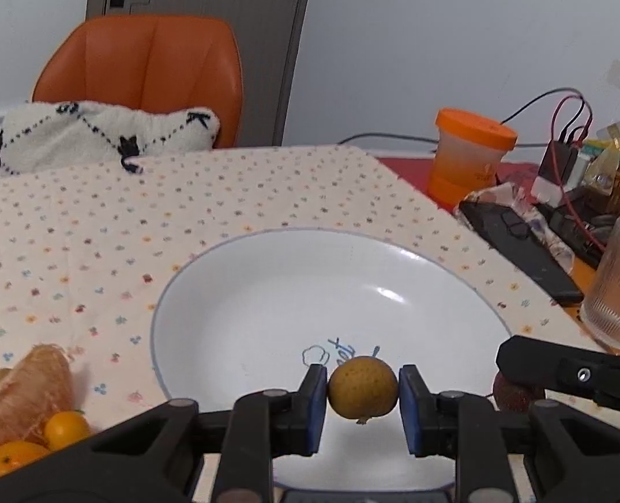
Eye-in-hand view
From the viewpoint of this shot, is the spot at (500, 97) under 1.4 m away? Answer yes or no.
Yes.

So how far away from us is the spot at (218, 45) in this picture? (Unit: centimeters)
It's about 79 cm away.

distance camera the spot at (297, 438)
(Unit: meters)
Roughly 0.10 m from the viewpoint.

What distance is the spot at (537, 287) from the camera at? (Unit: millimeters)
324 mm, roughly.

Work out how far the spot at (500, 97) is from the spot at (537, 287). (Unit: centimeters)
Somewhere around 73 cm.

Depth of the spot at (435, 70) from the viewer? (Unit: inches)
It's about 41 in away.

